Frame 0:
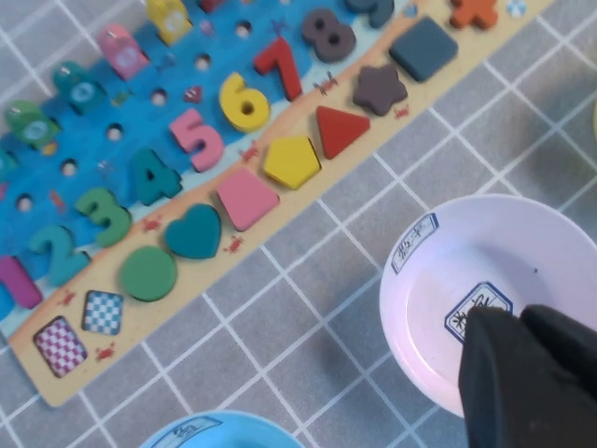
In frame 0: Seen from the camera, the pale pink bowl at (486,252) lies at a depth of 13.3 in.
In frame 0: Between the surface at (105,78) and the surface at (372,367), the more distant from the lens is the surface at (105,78).
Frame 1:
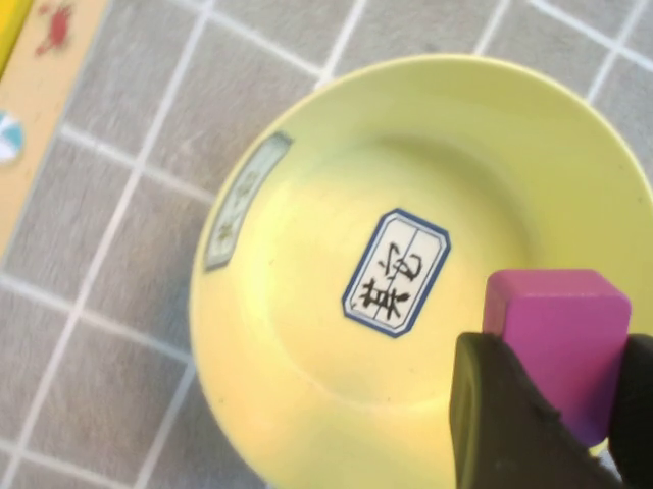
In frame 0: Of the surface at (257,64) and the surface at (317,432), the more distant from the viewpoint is the surface at (257,64).
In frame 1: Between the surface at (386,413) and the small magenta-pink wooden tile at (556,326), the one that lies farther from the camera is the surface at (386,413).
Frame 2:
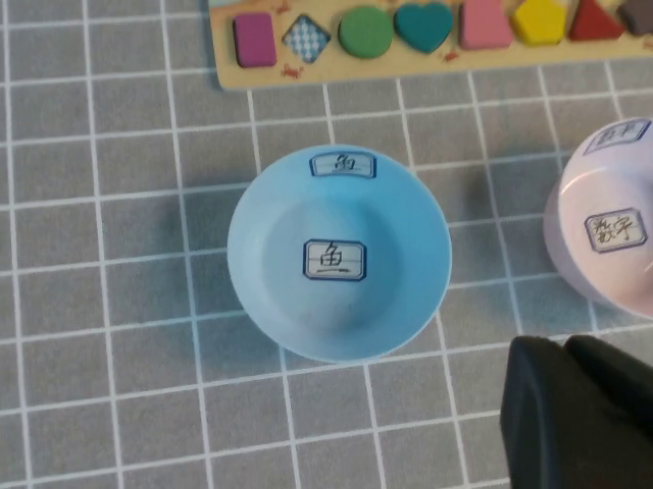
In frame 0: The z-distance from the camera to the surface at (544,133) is 14.2 in.
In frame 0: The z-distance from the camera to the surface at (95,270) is 14.7 in.
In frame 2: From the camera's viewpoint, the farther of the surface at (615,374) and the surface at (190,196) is the surface at (190,196).
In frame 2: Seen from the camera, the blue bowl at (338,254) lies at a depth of 15.7 in.
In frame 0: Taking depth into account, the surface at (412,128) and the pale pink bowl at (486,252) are 3.8 in apart.
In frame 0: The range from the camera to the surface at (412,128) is 14.7 in.
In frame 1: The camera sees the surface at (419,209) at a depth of 7.7 in.
